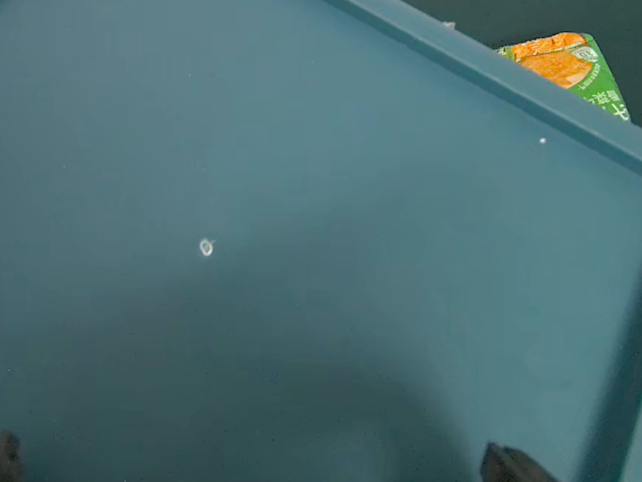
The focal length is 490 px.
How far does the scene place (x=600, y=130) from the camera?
0.14 m

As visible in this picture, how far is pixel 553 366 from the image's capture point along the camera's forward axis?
0.12 meters

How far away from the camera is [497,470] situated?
98 mm

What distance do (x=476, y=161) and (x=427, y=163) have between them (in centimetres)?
1.3

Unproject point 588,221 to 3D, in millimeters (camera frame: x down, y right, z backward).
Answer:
(-5, 67, -136)

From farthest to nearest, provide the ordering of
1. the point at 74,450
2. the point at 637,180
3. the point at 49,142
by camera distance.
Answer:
the point at 637,180
the point at 49,142
the point at 74,450

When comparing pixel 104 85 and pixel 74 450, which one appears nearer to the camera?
pixel 74 450

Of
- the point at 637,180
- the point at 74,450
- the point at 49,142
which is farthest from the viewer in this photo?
the point at 637,180

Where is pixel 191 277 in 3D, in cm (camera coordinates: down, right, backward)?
(0.8, -3.2, -11.7)

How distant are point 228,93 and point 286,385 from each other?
76 mm

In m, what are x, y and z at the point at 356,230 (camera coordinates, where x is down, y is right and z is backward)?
(-0.003, 0.008, -0.126)

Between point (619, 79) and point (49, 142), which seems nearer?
point (49, 142)

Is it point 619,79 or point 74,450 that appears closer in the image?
point 74,450

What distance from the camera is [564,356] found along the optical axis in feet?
0.40

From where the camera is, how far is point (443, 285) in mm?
123

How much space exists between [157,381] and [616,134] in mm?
132

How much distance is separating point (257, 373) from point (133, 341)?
2.9cm

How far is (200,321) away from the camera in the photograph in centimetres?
11.3

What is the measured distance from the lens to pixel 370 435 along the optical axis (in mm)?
109

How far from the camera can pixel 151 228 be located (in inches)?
4.69

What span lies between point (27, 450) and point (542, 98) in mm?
150

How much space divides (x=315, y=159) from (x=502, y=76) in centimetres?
5.8

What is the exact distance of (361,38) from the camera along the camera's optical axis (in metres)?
0.15
